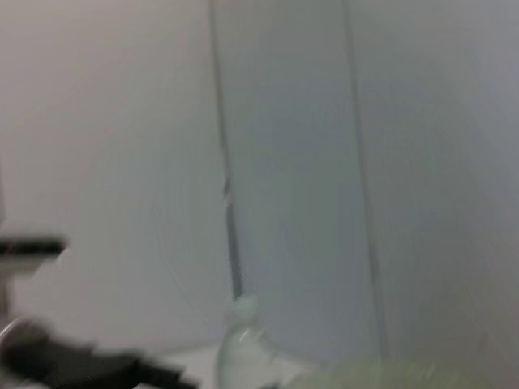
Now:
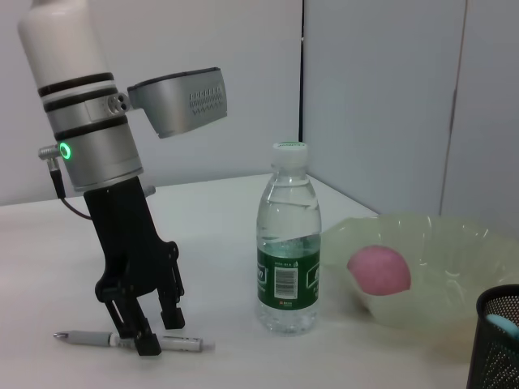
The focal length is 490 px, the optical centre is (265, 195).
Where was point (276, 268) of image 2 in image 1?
out of view
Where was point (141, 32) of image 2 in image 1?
[80, 218]
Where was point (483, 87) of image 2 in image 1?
[397, 236]
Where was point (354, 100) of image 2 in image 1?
[287, 261]
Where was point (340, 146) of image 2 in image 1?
[279, 307]
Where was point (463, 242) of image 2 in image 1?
[412, 383]
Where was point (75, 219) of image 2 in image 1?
out of view
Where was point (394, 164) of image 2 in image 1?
[334, 317]
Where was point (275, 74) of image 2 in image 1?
[210, 246]
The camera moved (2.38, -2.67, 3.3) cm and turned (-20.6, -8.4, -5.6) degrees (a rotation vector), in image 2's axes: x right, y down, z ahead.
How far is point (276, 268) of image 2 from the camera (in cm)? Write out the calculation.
Same point in image 1: out of view, so can't triangulate
Estimated depth ≈ 44.4 cm
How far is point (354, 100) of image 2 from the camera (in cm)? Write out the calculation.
Same point in image 1: (287, 261)
Lens distortion: small
Corrected for the turn = (287, 261) rotated by (20.6, 8.4, 5.6) degrees = (364, 88)
Parallax in y = 88 - 100 = -12 px
Pixels from centre = 88 - 195 = -107 px
Depth = (focal length * move down - pixels from centre * move ahead) / parallax = (490 * (-2.67) - (-107) * 3.3) / (-12) = (-1308.3 - (-353.1)) / (-12) = -955.2 / (-12) = 79.6 cm
